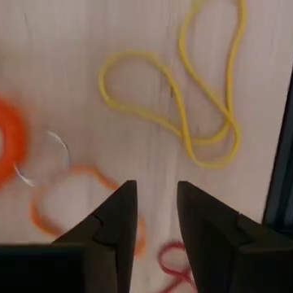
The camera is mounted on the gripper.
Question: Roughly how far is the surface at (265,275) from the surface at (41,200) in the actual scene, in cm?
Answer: 11.0 cm

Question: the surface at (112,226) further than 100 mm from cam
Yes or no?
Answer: no

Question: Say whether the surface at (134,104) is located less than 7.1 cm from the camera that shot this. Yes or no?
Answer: no

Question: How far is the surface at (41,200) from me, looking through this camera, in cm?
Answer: 13.0 cm

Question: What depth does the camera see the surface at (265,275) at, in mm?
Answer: 48 mm

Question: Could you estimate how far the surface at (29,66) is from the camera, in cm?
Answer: 11.2 cm

